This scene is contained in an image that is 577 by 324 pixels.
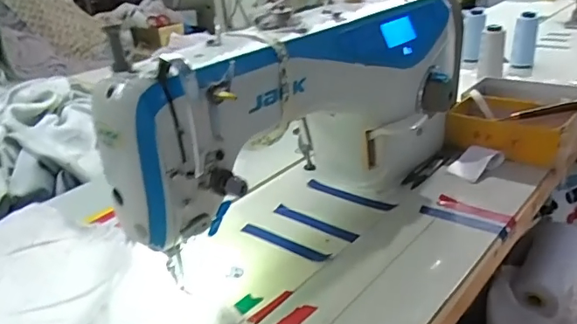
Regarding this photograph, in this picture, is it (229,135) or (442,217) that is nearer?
(229,135)

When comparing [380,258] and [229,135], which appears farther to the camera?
[380,258]

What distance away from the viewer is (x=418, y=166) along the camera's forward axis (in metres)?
0.66

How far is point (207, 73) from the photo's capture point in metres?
0.40

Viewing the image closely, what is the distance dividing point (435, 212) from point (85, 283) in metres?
0.39

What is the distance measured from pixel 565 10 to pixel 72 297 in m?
1.50

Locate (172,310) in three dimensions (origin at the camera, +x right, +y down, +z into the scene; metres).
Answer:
(-0.107, 0.137, 0.452)

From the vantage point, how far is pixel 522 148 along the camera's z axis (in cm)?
64.6

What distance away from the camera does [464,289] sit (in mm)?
457

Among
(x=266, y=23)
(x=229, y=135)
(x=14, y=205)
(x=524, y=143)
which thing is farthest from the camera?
(x=14, y=205)

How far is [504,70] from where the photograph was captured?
109.1cm

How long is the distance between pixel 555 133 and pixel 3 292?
0.65 m

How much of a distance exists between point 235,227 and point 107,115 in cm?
23.9

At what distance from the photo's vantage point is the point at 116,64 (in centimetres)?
39.1

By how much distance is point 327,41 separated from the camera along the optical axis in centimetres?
49.1

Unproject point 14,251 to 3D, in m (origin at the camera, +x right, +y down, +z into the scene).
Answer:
(-0.323, 0.106, 0.572)

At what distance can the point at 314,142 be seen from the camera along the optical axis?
26.65 inches

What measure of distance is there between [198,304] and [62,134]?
1.669ft

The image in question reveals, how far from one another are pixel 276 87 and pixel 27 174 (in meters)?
0.51

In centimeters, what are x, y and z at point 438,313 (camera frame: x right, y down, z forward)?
(12.9, 13.0, 42.9)

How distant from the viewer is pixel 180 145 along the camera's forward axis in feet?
1.30

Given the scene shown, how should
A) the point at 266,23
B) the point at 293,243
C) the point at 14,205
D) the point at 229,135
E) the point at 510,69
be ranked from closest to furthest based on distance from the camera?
the point at 229,135, the point at 266,23, the point at 293,243, the point at 14,205, the point at 510,69

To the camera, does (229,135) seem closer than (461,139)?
Yes
